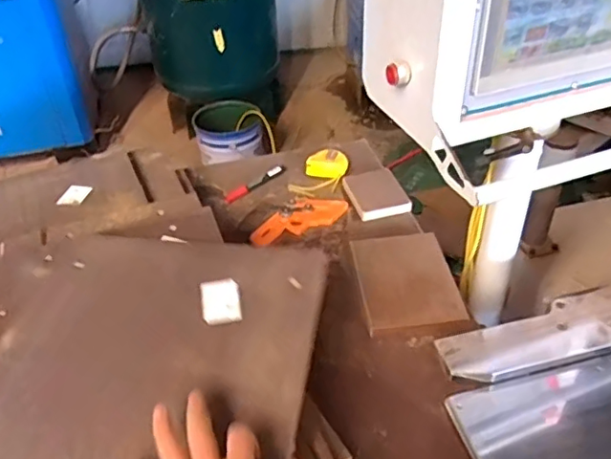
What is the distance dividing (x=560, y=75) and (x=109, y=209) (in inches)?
26.36

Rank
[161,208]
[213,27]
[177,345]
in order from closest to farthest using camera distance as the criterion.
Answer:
[177,345] < [161,208] < [213,27]

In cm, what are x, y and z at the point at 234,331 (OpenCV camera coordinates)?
(-8.0, 11.6, 66.1)

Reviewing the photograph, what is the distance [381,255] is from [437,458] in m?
0.336

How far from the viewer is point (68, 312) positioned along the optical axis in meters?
0.693

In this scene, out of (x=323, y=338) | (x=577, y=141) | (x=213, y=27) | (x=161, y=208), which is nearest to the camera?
(x=323, y=338)

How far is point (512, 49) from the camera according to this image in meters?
0.644

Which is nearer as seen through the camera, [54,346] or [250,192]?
[54,346]

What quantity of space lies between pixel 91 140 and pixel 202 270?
2247mm

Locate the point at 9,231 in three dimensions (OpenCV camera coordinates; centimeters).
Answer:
(-45.5, 0.4, 88.6)

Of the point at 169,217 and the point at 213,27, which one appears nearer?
the point at 169,217

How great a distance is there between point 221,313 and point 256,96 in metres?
2.278

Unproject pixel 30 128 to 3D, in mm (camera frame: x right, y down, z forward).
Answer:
(-1255, -460, 2624)

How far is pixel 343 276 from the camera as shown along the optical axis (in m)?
0.908

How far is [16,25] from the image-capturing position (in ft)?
7.818

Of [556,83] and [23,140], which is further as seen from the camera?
[23,140]

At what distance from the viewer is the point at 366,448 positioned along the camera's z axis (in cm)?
69.7

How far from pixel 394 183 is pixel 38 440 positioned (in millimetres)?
706

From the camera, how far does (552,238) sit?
140.9cm

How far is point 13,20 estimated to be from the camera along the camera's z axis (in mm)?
2368

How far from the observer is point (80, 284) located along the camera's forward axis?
2.390 feet

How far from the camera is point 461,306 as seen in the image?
0.821 meters

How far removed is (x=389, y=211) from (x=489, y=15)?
448mm
